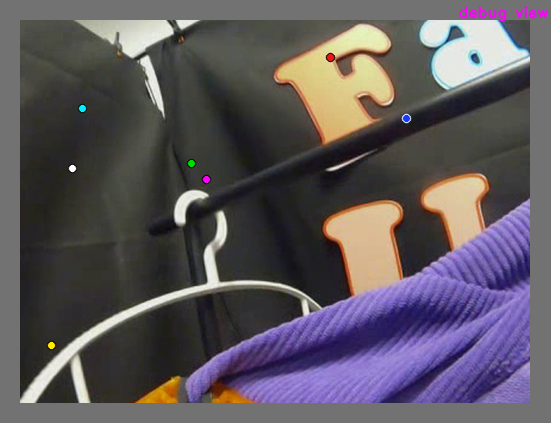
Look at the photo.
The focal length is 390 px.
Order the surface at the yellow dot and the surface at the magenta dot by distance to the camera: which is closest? The surface at the yellow dot
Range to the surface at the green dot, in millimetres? About 846 millimetres
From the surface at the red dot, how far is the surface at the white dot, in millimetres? About 577 millimetres
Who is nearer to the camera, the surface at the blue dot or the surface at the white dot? The surface at the blue dot
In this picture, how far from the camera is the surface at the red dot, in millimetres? About 754 millimetres
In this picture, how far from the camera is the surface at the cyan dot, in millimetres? About 600 millimetres
